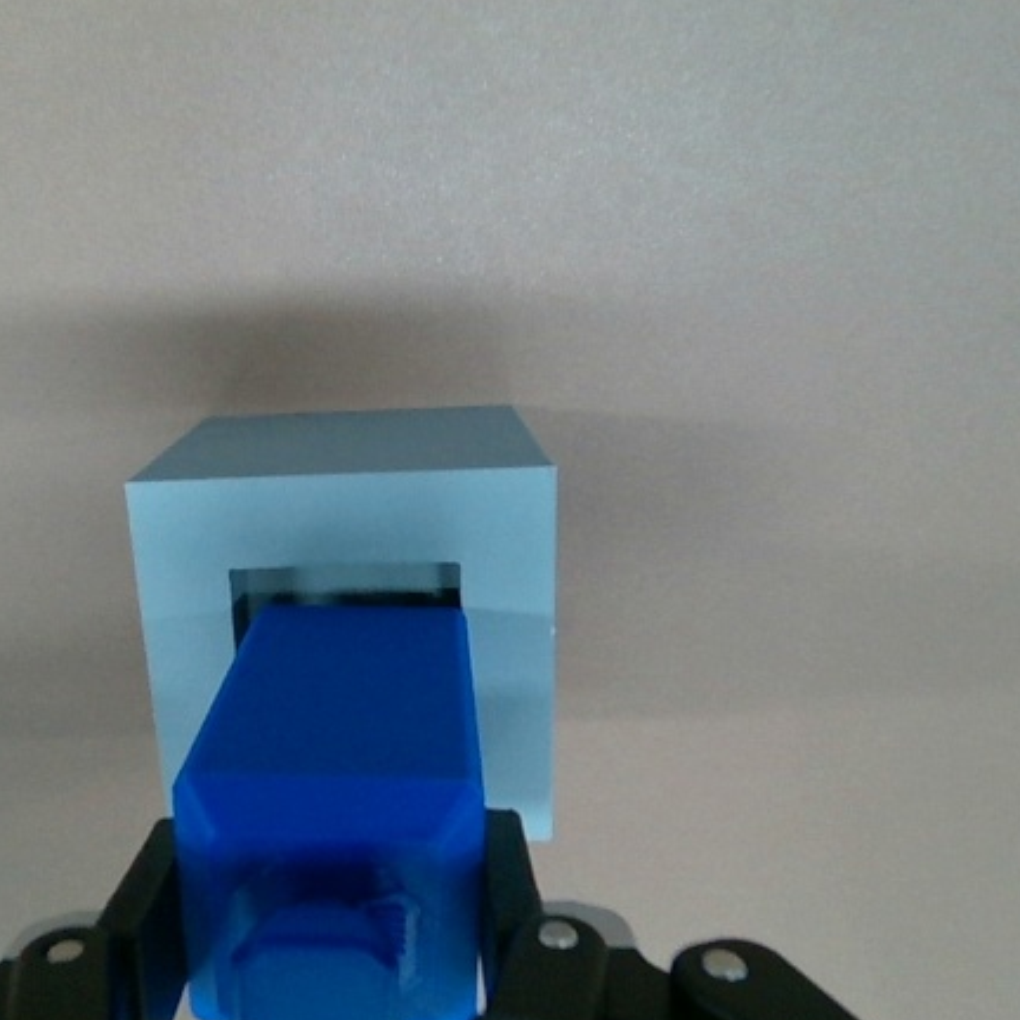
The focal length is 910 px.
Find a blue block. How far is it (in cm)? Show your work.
Location: (329, 792)
Opposite edges: (178, 835), (482, 835)
Size in pixels = 482 - 178 = 304 px
Physical size ~ 4.4 cm
Distance from the camera = focal length * physical size / size in pixels = 910 * 4.4 / 304 = 13.2 cm
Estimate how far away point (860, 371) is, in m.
0.257
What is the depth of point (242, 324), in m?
0.255
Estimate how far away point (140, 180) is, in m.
0.245
